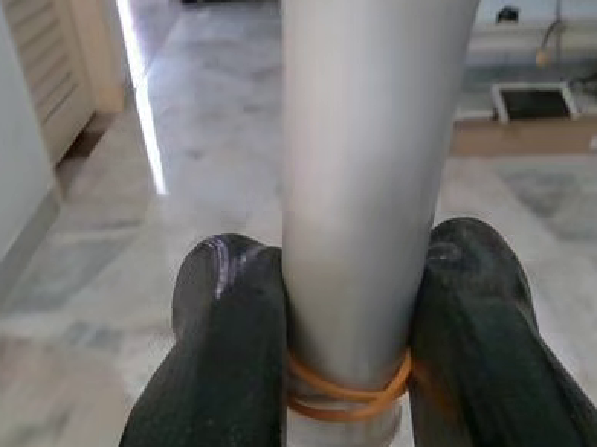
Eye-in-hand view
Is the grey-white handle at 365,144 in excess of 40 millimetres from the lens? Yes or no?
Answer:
Yes.
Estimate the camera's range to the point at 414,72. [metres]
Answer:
0.066 metres.
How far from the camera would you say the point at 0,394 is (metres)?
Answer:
1.145 metres.
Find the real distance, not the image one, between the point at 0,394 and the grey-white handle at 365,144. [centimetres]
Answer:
125.5 centimetres.
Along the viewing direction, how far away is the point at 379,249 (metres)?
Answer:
0.078 metres.
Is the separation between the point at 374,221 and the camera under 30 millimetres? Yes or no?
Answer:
No.
